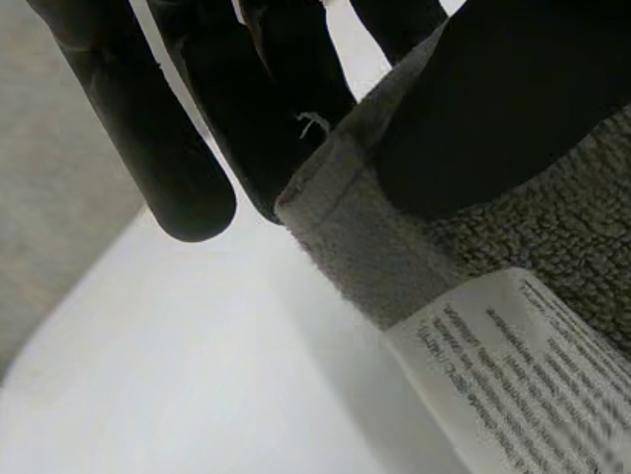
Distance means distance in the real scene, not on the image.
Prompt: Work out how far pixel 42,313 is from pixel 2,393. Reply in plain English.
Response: Around 7.5 centimeters.

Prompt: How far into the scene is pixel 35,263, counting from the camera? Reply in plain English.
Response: Pixel 35,263 sits about 55.3 centimeters away.

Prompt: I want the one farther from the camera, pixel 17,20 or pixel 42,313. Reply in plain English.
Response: Pixel 42,313 lies farther out.

